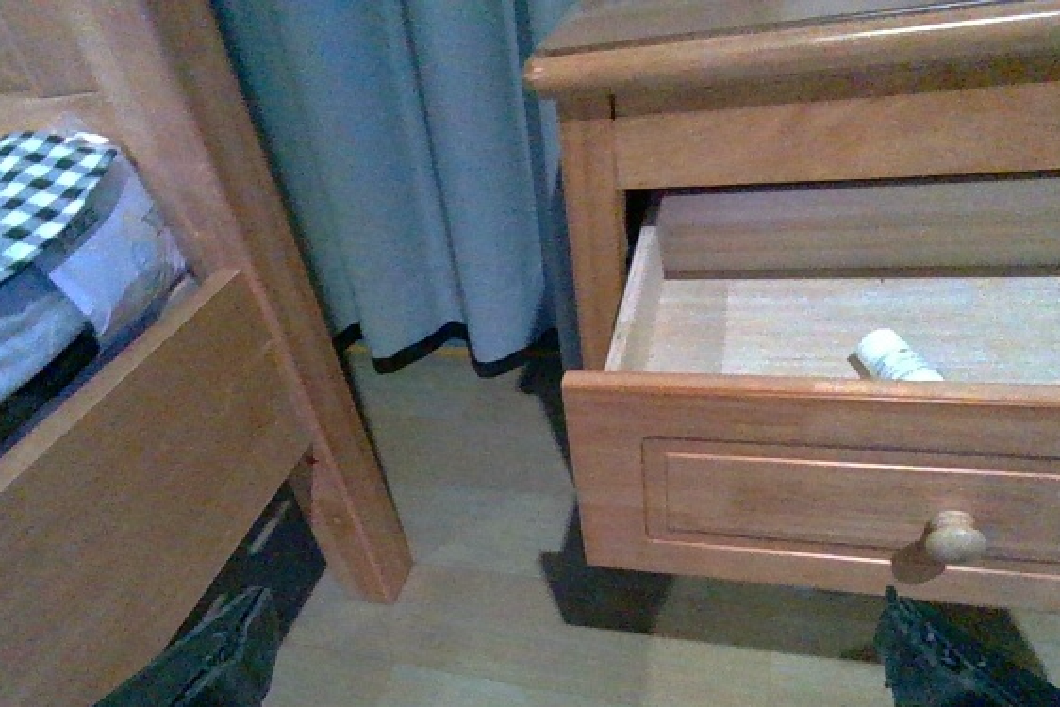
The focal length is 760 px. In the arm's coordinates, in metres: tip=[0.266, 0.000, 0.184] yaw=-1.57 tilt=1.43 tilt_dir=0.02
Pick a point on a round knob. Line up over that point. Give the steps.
Round knob: at (953, 542)
Spot straight below the gripper: below the image
Gap right in the image ≈ 0.172 m
Gap up in the image ≈ 0.180 m
Image right, in the arm's axes = (cos(yaw), sin(yaw)) = (cos(-1.57), sin(-1.57)) = (0.001, -1.000)
Image up, in the arm's axes = (-sin(yaw), cos(yaw)) = (1.000, 0.001)
Move = gap right × image right + gap up × image up = 0.172 × (0.001, -1.000) + 0.180 × (1.000, 0.001) = (0.180, -0.172) m
Goal = tip + move = (0.266, 0.000) + (0.180, -0.172) = (0.446, -0.172) m
Distance to move = √(0.180² + (-0.172)²) = 0.249 m
Lined up before the move (within 0.02 m)? 0.249 ≥ 0.02, so no
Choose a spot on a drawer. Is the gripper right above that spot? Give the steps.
Drawer: at (736, 451)
Spot straight below the gripper: below the image
Gap right in the image ≈ 0.082 m
Gap up in the image ≈ 0.221 m
Image right, in the arm's axes = (cos(yaw), sin(yaw)) = (cos(-1.57), sin(-1.57)) = (0.001, -1.000)
Image up, in the arm's axes = (-sin(yaw), cos(yaw)) = (1.000, 0.001)
Move = gap right × image right + gap up × image up = 0.082 × (0.001, -1.000) + 0.221 × (1.000, 0.001) = (0.221, -0.082) m
Goal = tip + move = (0.266, 0.000) + (0.221, -0.082) = (0.487, -0.082) m
Distance to move = √(0.221² + (-0.082)²) = 0.236 m
Lined up (within 0.02 m)? 0.236 ≥ 0.02, so no
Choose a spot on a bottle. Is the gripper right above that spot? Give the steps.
Bottle: at (887, 357)
Spot straight below the gripper: below the image
Gap right in the image ≈ 0.198 m
Gap up in the image ≈ 0.327 m
Image right, in the arm's axes = (cos(yaw), sin(yaw)) = (cos(-1.57), sin(-1.57)) = (0.001, -1.000)
Image up, in the arm's axes = (-sin(yaw), cos(yaw)) = (1.000, 0.001)
Move = gap right × image right + gap up × image up = 0.198 × (0.001, -1.000) + 0.327 × (1.000, 0.001) = (0.327, -0.198) m
Goal = tip + move = (0.266, 0.000) + (0.327, -0.198) = (0.593, -0.198) m
Distance to move = √(0.327² + (-0.198)²) = 0.382 m
Lined up (within 0.02 m)? 0.382 ≥ 0.02, so no
